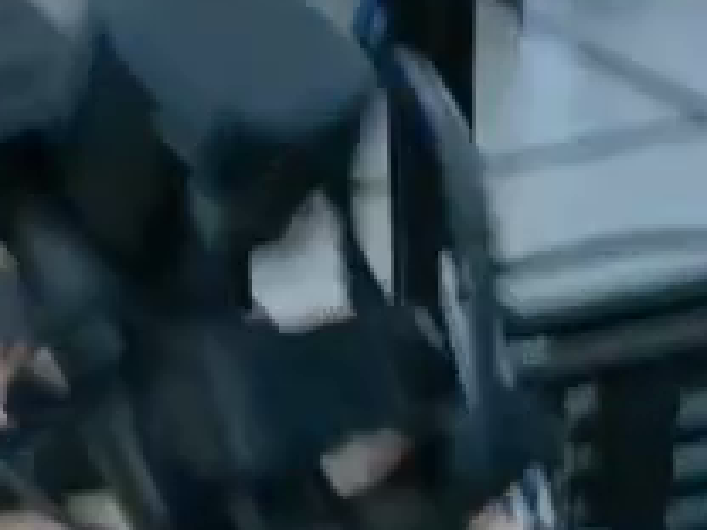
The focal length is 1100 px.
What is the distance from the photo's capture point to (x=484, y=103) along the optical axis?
3.588 metres

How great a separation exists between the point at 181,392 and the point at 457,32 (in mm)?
330

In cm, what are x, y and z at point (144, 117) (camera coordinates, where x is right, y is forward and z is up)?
(-5.0, 26.0, 3.5)

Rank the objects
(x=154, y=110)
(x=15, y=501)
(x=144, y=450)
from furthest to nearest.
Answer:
(x=15, y=501) → (x=144, y=450) → (x=154, y=110)

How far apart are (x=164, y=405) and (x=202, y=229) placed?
1.84 inches

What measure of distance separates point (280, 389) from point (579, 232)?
2.593 meters

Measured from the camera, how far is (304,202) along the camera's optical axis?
0.272 m

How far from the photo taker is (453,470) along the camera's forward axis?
0.300 metres

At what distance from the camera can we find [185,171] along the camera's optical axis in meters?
0.265

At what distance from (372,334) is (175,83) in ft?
0.245

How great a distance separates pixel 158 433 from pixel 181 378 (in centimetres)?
1.6

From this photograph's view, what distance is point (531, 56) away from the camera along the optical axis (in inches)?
155.32

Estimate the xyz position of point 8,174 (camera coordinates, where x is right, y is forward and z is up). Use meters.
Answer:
(-0.098, 0.305, 0.026)

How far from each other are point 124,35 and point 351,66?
0.183 feet

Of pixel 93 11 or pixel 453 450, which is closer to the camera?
pixel 93 11

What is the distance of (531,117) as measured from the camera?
3.453 m

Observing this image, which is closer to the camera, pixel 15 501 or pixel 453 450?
pixel 453 450

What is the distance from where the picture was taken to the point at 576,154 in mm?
3204

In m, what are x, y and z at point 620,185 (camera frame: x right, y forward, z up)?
(0.662, 3.013, 0.194)

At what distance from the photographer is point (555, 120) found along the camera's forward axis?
11.204 feet

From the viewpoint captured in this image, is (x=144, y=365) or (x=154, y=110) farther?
(x=144, y=365)

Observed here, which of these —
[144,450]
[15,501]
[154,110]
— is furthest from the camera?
[15,501]

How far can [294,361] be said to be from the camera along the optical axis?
26.0 cm
